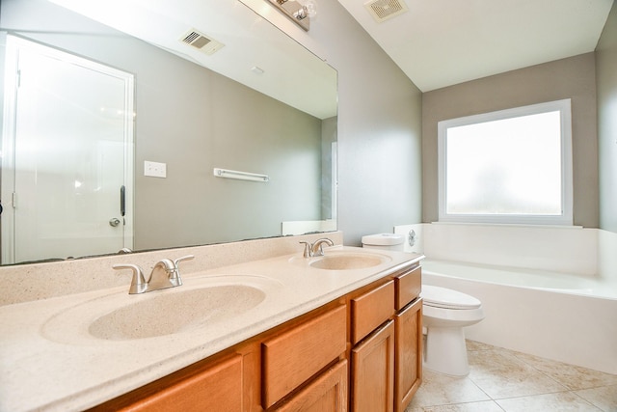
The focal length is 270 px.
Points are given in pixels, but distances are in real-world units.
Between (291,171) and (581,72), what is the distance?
290cm

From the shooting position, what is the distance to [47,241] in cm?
75

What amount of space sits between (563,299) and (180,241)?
7.97 ft

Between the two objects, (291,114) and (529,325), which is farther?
(529,325)

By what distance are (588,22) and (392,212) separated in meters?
2.03

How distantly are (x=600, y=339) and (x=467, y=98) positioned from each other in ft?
7.91

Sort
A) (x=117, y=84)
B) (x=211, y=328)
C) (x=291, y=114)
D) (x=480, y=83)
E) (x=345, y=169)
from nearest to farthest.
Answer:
1. (x=211, y=328)
2. (x=117, y=84)
3. (x=291, y=114)
4. (x=345, y=169)
5. (x=480, y=83)

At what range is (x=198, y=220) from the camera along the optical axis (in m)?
1.07

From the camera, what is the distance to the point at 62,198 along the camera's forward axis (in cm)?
77

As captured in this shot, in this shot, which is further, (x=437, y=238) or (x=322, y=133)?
(x=437, y=238)

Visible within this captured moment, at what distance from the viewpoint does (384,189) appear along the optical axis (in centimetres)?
241

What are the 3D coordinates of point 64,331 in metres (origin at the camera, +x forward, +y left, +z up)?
(0.53, 0.49, -0.25)

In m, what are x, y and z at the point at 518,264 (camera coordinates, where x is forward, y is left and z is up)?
(2.65, -2.08, -0.58)

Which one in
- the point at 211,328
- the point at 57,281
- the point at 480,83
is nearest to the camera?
the point at 211,328

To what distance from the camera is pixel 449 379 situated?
168 cm

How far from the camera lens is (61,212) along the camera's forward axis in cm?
77

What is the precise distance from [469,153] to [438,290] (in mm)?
1865

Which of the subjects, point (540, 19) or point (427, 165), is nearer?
point (540, 19)

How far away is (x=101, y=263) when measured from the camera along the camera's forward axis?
795 mm

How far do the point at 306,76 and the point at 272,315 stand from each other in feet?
4.70

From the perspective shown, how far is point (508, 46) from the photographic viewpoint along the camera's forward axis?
7.68 ft

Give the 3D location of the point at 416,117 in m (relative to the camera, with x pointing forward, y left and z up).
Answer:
(3.13, -1.27, 1.04)

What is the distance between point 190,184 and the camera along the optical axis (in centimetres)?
107
